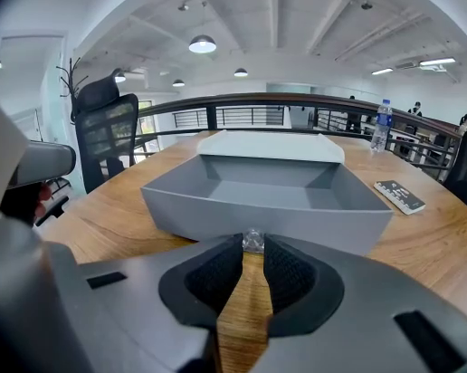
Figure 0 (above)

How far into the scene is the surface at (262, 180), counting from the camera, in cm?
About 22.6 cm
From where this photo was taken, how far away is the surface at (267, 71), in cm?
About 422.7 cm
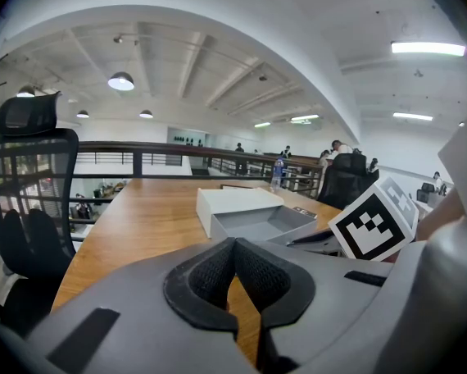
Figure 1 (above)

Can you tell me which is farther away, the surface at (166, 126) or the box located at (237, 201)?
The surface at (166, 126)
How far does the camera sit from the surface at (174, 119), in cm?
About 488.2 cm
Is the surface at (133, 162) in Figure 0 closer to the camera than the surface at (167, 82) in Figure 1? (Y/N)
Y
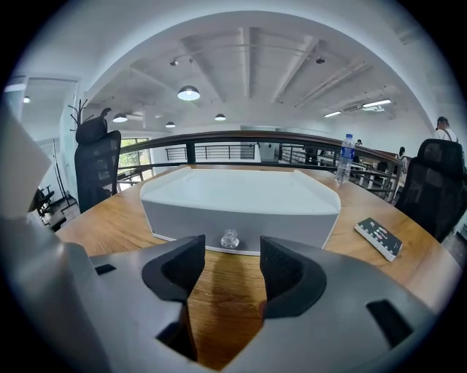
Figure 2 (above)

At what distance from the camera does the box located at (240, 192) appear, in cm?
About 12.6 cm
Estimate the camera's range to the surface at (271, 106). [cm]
About 476.6 cm
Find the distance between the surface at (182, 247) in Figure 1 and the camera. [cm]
About 24.0 cm
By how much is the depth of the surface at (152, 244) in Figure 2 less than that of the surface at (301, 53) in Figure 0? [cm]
324.9 cm
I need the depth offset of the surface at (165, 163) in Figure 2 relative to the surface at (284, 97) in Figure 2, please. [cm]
About -329.6 cm
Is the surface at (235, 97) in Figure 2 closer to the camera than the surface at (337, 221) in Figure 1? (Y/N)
N
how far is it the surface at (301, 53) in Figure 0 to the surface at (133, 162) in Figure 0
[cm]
About 643.7 cm
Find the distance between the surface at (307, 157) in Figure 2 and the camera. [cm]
About 353.7 cm
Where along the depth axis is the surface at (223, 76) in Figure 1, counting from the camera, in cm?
About 329.6 cm
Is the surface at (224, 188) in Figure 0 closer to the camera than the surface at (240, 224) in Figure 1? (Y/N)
Y
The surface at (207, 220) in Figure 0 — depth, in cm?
About 13.2 cm
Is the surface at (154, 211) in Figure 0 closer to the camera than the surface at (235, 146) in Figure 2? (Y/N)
Y
